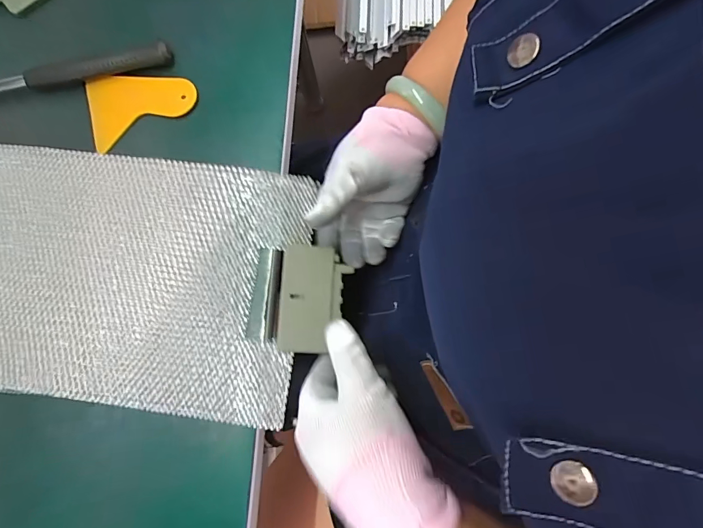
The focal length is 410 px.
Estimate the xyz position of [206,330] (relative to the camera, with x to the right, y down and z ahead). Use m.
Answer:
(-0.115, 0.053, 0.328)

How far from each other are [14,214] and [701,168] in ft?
1.504

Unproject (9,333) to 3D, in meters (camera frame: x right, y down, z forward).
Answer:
(-0.274, 0.056, 0.331)

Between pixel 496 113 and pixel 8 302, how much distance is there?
0.392 metres

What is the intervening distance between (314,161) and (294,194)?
126mm

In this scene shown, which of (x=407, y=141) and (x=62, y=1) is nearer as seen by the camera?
(x=407, y=141)

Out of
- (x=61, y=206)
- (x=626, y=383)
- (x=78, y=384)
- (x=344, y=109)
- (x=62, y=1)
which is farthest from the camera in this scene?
(x=344, y=109)

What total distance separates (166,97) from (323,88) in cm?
80.3

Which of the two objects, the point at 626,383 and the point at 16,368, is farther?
the point at 16,368

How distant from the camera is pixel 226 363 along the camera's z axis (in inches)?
12.69

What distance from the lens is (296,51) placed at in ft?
1.286

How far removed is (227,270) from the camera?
339 mm

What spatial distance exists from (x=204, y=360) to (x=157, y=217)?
127 mm

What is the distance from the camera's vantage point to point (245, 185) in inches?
13.72

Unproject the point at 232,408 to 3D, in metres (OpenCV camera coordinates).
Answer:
(-0.091, 0.110, 0.315)

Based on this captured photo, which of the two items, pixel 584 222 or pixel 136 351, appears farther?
pixel 136 351

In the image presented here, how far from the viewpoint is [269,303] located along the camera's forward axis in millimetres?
334

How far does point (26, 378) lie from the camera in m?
0.320

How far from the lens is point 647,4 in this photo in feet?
0.477

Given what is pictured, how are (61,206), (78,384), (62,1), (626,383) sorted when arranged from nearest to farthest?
(626,383) → (78,384) → (61,206) → (62,1)

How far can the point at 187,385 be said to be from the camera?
317mm

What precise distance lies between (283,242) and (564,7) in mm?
242

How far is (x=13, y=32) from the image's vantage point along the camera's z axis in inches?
16.11
